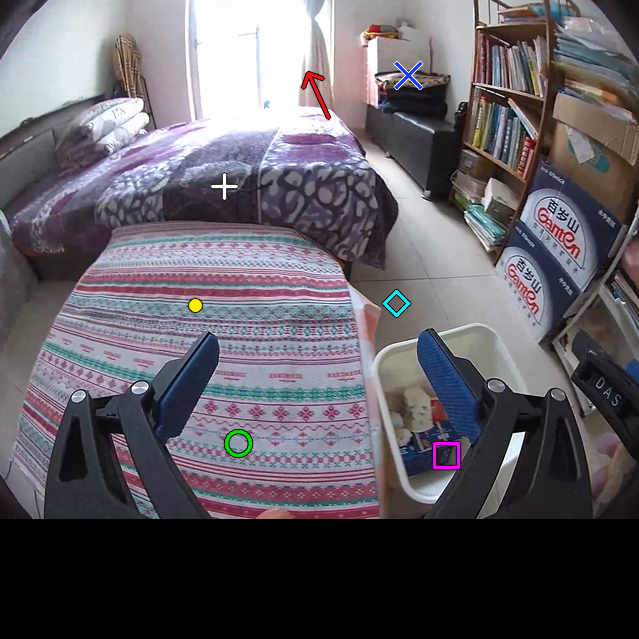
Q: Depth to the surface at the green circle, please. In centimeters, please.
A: roughly 21.5 cm
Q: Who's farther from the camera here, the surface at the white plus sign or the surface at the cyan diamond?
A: the surface at the cyan diamond
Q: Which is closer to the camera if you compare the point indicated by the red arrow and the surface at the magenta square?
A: the surface at the magenta square
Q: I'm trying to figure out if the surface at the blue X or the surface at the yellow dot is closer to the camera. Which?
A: the surface at the yellow dot
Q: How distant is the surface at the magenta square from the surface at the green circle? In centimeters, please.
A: roughly 41.6 cm
